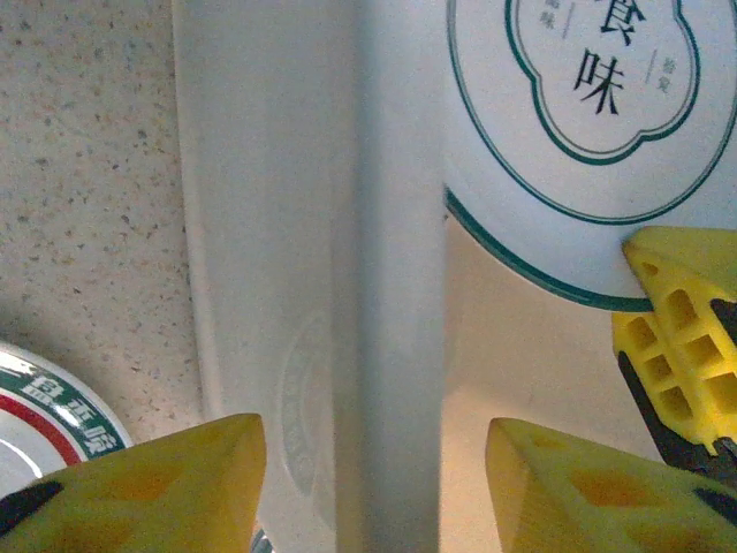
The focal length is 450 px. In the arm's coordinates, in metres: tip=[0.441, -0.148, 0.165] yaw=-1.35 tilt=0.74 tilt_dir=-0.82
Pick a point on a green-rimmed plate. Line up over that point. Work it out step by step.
Green-rimmed plate: pixel (58, 425)
Where the gripper would land: (180, 317)
Offset right in the picture: about -0.051 m
Offset up in the picture: about -0.038 m
Picture right, in the arm's axes = (cos(yaw), sin(yaw)) = (cos(-1.35), sin(-1.35)) = (0.219, -0.976)
Picture up, in the arm's axes = (-sin(yaw), cos(yaw)) = (0.976, 0.219)
Move = offset right * picture right + offset up * picture up = -0.051 * (0.219, -0.976) + (-0.038) * (0.976, 0.219) = (-0.048, 0.041) m
New position = tip + move = (0.441, -0.148) + (-0.048, 0.041) = (0.393, -0.107) m
Length of the move = sqrt((-0.048)^2 + 0.041^2) = 0.063 m
Lined up already (within 0.02 m)? 0.063 >= 0.02, so no
